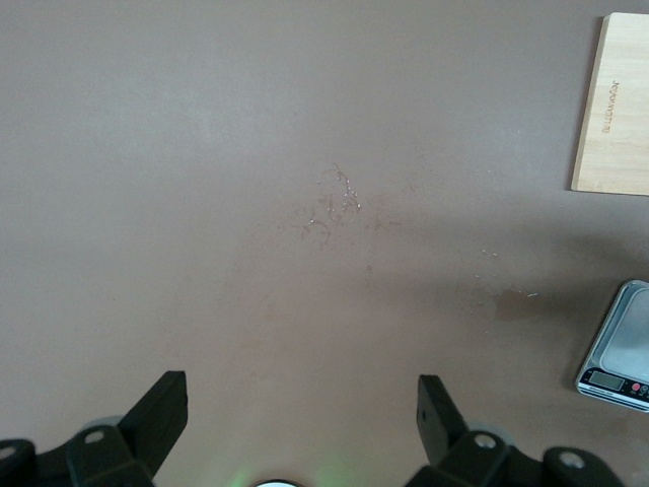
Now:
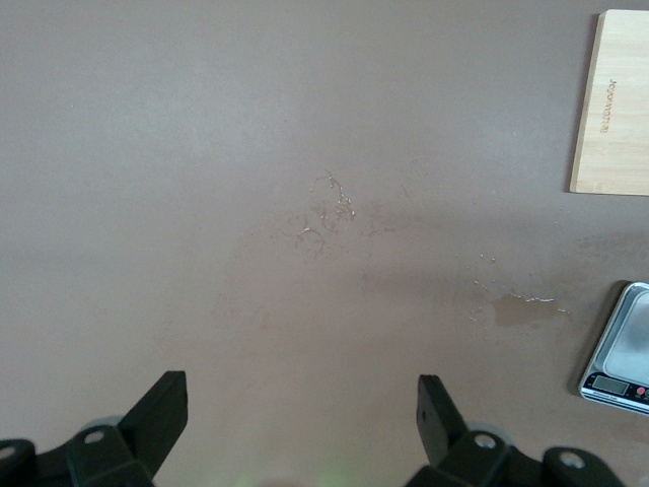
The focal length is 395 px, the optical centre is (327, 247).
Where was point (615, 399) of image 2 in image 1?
[610, 394]
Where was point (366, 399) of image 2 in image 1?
[367, 390]
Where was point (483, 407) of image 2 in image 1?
[481, 400]
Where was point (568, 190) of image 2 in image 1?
[569, 188]
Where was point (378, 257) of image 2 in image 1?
[382, 249]
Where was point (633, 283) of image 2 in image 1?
[631, 281]
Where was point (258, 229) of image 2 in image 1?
[265, 220]
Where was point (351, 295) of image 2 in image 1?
[355, 287]
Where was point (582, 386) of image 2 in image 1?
[579, 381]
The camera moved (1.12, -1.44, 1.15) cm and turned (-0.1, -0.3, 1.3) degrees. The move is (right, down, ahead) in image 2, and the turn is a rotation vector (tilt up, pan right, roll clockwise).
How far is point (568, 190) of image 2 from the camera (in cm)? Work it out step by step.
Same point in image 1: (569, 188)
Lens distortion: small
Without the rotation = (569, 188) rotated by (0.1, 0.3, -1.3) degrees = (571, 182)
Disparity in y = 182 - 190 = -8 px, too small to triangulate
Estimated depth ≈ 57.6 cm
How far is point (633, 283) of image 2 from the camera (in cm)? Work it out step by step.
Same point in image 1: (631, 281)
Lens distortion: small
Without the rotation = (631, 281) rotated by (0.1, 0.3, -1.3) degrees = (635, 273)
Disparity in y = 273 - 283 = -10 px
Pixels from centre = 273 - 247 = 26 px
Depth = (focal length × move down - pixels from centre × move ahead) / disparity = (395 × (-1.44) - 26 × 1.15) / (-10) = (-568.8 - 29.9) / (-10) = -598.7 / (-10) = 59.9 cm
